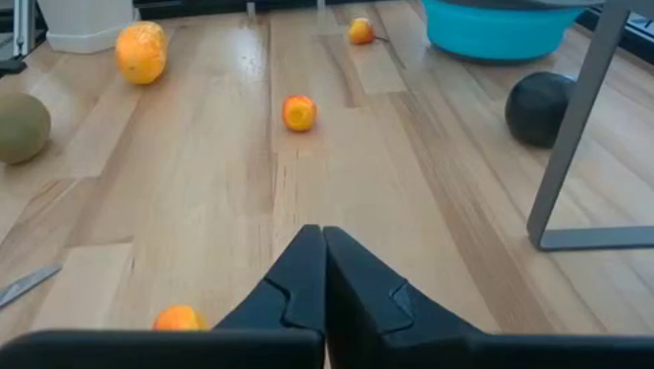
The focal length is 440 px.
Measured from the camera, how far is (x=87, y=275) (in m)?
0.256

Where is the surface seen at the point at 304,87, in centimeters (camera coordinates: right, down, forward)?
(-2.4, -10.1, 45.0)

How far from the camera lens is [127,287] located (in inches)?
9.81

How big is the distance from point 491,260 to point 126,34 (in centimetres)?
41.1

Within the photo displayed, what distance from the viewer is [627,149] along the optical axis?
1.157ft

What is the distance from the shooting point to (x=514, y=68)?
47.0cm

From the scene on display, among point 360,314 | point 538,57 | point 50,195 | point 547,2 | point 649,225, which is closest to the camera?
point 360,314

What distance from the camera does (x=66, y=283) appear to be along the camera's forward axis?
252mm

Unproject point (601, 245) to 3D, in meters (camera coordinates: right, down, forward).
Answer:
(0.161, 0.035, 0.274)

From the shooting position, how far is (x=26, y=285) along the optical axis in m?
0.249

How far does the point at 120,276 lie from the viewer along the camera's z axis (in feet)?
0.838

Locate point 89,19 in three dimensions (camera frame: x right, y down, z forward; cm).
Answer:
(-30.5, -21.2, 52.6)

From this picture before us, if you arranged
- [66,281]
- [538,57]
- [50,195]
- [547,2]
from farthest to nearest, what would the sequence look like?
[538,57] → [547,2] → [50,195] → [66,281]

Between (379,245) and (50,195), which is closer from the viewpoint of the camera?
(379,245)

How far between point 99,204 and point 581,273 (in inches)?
12.35

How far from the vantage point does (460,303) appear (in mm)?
243

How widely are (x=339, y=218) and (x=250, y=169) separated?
0.088 m

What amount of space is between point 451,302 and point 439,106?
21.9 cm

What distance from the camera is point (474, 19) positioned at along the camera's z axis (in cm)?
43.5

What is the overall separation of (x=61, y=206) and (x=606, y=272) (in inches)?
14.02

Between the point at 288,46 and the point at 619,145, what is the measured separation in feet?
1.179

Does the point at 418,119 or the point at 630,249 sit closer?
the point at 630,249

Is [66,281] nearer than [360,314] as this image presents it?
No
